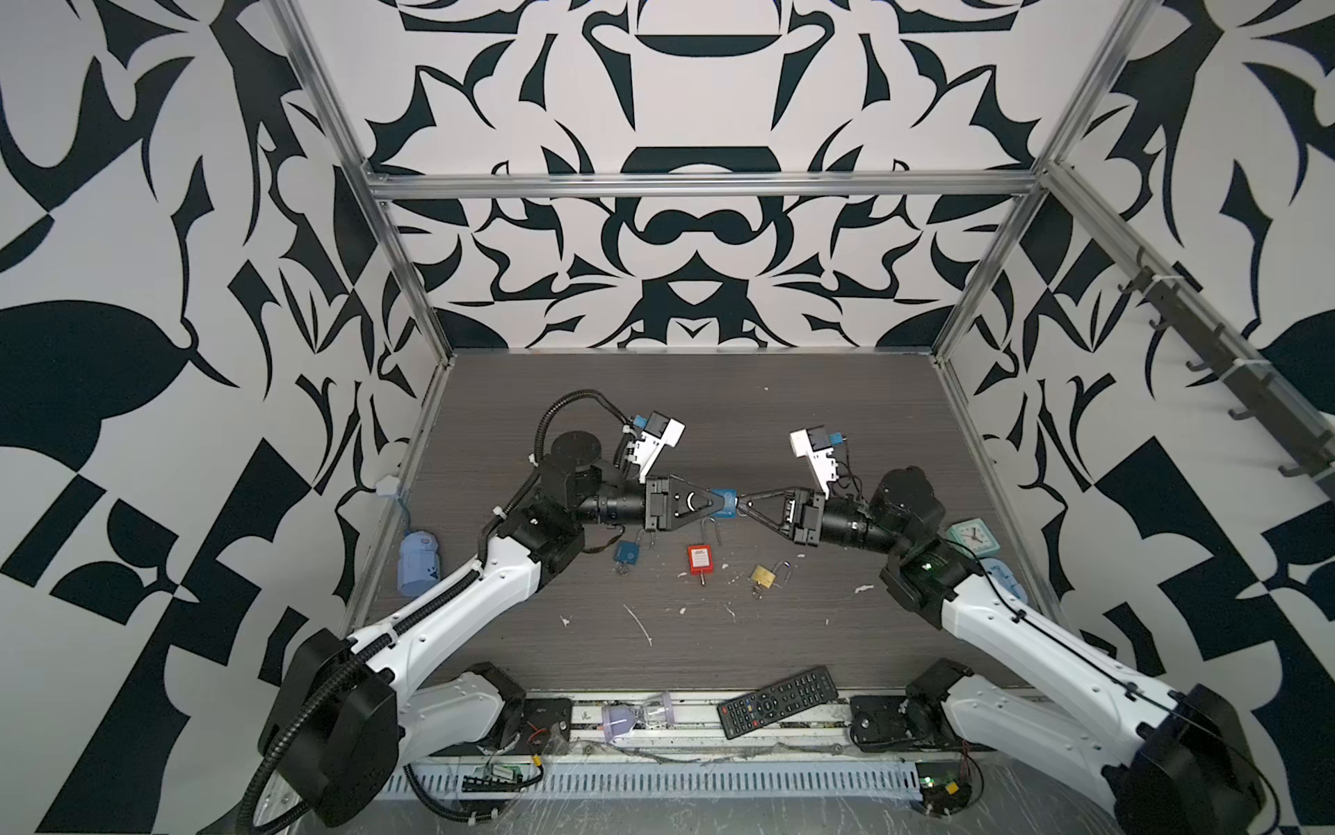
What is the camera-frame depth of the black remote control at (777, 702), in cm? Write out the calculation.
Physical span ~ 18.2 cm
Opposite edges: (719, 724), (835, 679)
Span in the image = sqrt((835 - 719)**2 + (724 - 679)**2) = 124 px
Focal length ~ 530 px
Distance = focal length * physical span / span in the image = 530 * 18.2 / 124 = 77.8 cm
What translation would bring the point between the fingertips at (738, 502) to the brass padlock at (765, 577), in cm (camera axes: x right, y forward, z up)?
7.6, 22.0, -16.6
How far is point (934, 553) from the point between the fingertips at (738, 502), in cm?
23.2
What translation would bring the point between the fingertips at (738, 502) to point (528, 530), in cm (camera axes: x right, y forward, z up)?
-24.5, -9.1, -1.5
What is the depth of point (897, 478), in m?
0.586
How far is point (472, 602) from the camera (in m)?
0.495
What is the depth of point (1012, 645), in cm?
50.8
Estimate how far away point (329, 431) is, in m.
0.876
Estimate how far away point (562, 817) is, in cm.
68.8
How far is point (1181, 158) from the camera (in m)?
0.710
